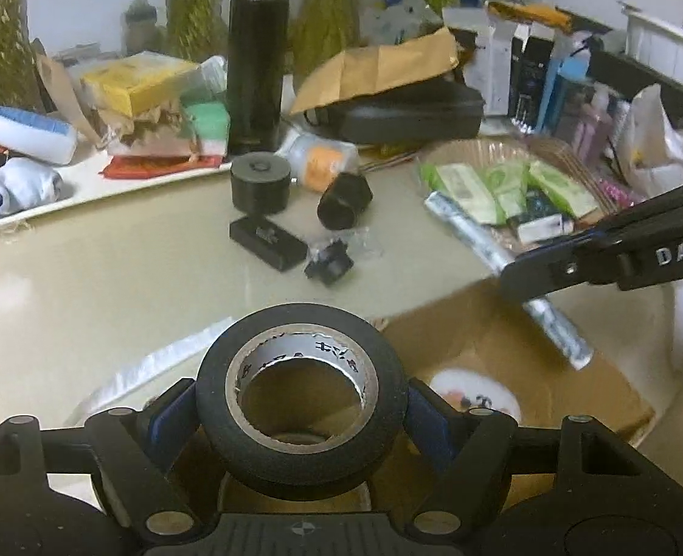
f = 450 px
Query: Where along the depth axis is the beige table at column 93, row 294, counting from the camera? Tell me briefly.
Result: Close to 320 mm.
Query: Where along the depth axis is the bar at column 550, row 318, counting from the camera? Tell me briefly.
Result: Close to 217 mm.
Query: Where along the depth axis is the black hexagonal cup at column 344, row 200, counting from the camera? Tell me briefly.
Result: Close to 401 mm.
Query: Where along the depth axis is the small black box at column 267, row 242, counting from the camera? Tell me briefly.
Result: Close to 373 mm.
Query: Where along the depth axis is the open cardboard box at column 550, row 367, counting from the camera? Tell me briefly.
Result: Close to 264 mm.
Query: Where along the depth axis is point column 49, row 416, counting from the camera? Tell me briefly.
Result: Close to 234 mm.
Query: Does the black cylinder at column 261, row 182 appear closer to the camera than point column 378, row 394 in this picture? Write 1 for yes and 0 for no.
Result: 0
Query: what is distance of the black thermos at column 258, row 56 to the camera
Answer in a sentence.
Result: Its depth is about 443 mm.
